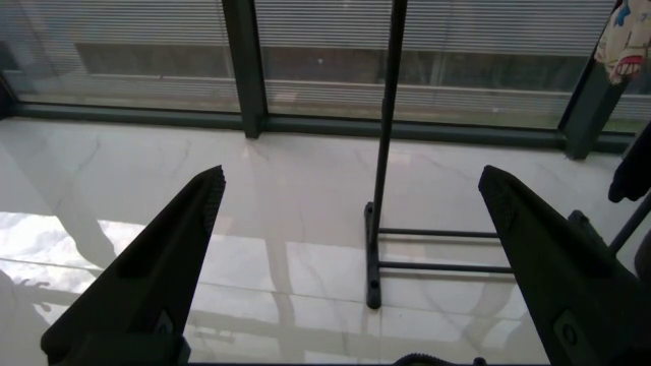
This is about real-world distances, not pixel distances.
Going straight from the spot at pixel x=343, y=54 to the spot at pixel x=40, y=94 covers 1.85 m.
The distance between the camera and the spot at pixel x=32, y=250 comes out to 1.17 m.
Looking through the camera, the spot at pixel x=343, y=54 is about 1.66 m away.
Measured from the camera, the spot at pixel x=40, y=94 sits behind the spot at pixel x=626, y=131 by 0.40 m.
